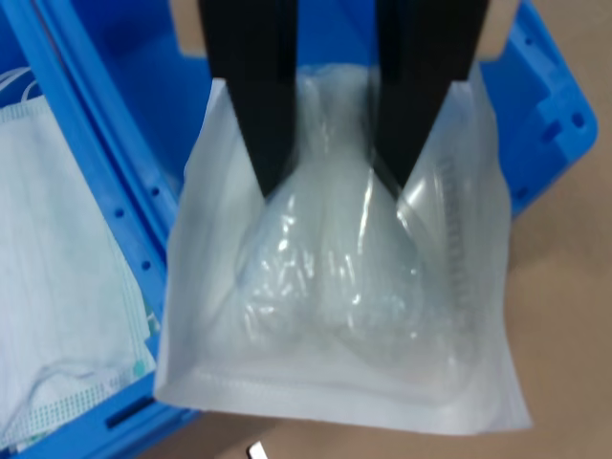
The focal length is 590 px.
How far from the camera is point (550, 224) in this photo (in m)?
0.304

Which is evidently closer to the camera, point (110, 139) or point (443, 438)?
point (110, 139)

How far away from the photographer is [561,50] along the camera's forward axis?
1.164ft

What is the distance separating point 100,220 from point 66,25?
0.118 meters

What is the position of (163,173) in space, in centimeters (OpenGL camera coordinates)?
(-5.0, 1.9, -20.3)

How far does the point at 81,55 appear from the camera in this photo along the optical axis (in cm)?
21.6

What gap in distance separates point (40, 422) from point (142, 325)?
61 mm

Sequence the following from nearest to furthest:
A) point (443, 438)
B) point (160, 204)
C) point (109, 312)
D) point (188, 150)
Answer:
point (160, 204) < point (443, 438) < point (109, 312) < point (188, 150)

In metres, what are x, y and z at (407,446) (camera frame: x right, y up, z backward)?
(0.044, -0.097, -0.266)

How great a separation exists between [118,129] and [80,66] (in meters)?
0.030

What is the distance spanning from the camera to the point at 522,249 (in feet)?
0.985

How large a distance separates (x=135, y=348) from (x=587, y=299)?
21.6 cm

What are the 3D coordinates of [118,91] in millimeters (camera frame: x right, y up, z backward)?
(-69, 49, -214)

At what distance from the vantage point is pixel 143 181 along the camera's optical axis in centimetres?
20.0

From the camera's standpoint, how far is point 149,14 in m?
0.348

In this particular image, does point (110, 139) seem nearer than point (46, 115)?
Yes

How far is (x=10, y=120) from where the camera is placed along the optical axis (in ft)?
1.115

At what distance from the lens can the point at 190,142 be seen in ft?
1.072

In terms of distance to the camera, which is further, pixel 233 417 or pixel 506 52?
pixel 233 417

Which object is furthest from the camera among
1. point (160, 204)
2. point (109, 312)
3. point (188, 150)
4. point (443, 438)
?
point (188, 150)

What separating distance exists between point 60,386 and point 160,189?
0.135 m

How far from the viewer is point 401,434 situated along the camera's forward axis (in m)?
0.268

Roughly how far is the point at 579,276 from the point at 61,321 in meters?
0.254
